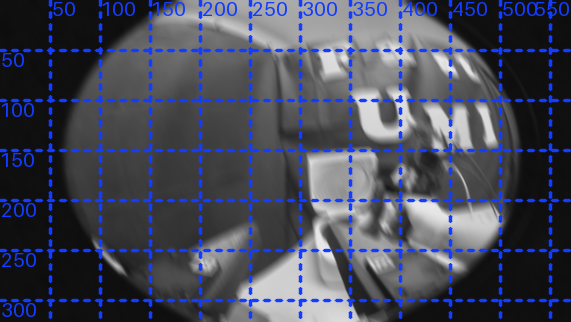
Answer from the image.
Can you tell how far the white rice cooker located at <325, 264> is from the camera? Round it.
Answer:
30 cm
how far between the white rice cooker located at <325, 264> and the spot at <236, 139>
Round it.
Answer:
72 cm
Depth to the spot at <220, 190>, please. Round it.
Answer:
67 cm
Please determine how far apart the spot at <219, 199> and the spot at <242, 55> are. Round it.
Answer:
99 cm
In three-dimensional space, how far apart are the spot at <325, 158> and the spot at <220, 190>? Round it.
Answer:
51 cm
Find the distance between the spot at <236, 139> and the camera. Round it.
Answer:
75 cm
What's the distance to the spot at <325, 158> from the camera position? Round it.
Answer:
47 cm
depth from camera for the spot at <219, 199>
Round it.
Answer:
66 cm
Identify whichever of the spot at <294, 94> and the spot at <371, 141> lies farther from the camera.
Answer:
The spot at <294, 94>
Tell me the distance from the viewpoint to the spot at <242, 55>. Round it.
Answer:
75 cm
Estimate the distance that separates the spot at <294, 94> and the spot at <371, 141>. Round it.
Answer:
60 cm
